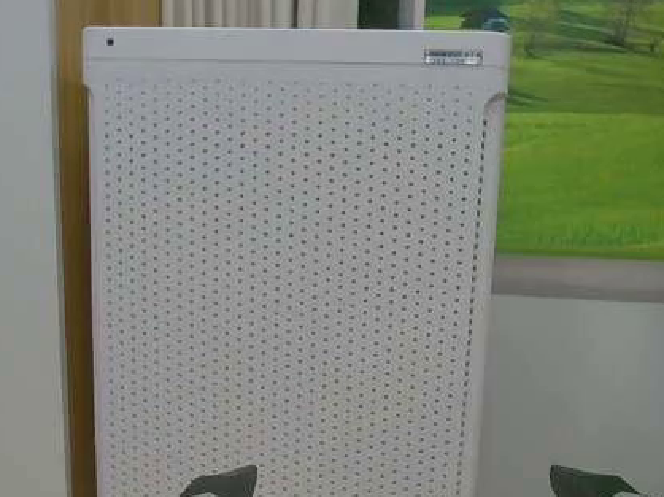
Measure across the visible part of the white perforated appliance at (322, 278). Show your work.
Real size ≈ 54.0 cm
Opposite edges: (93, 276), (490, 281)
Apparent size = sqrt((490 - 93)^2 + (281 - 276)^2) = 397 px
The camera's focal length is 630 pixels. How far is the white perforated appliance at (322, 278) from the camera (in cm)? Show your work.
Depth = focal length * real size / apparent size = 630 * 54.0 / 397 = 85.7 cm
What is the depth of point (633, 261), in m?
1.26
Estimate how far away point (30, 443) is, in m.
0.94
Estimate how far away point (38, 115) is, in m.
0.86
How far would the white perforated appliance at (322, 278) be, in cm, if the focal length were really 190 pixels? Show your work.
Depth = focal length * real size / apparent size = 190 * 54.0 / 397 = 25.8 cm
